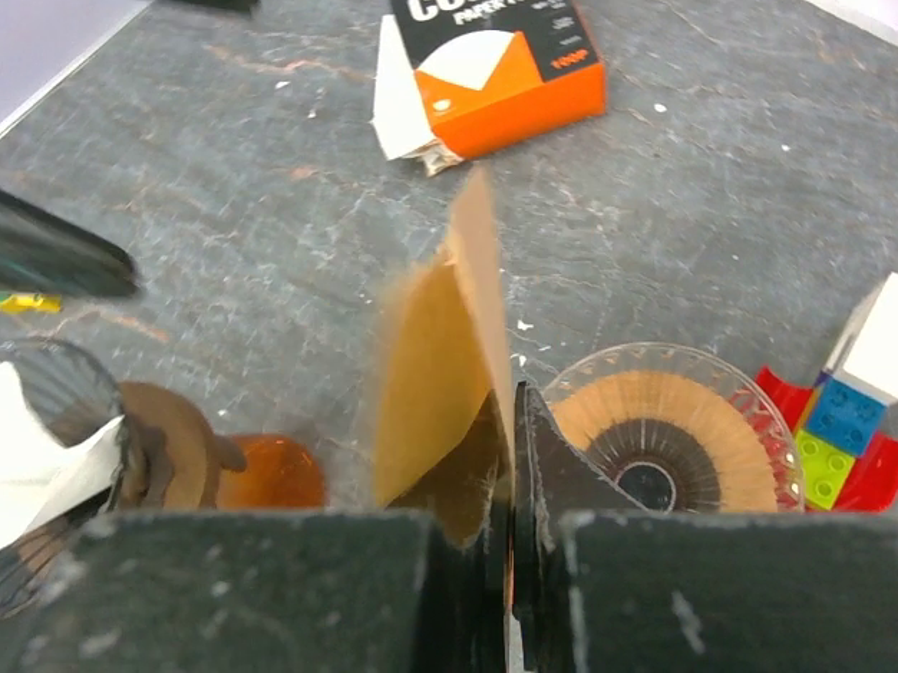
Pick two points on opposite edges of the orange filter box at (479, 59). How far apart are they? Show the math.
Real span ~ 16.2 cm
Endpoints: (374, 98), (582, 23)
Span in pixels = sqrt((582 - 374)**2 + (98 - 23)**2) = 221 px
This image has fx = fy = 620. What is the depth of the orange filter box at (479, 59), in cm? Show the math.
Depth = focal length * real span / span in pixels = 620 * 16.2 / 221 = 45.4 cm
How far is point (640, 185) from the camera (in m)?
0.460
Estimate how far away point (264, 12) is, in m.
0.568
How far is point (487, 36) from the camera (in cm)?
45.3
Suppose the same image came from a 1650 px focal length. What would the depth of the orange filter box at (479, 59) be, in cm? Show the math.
Depth = focal length * real span / span in pixels = 1650 * 16.2 / 221 = 121.0 cm
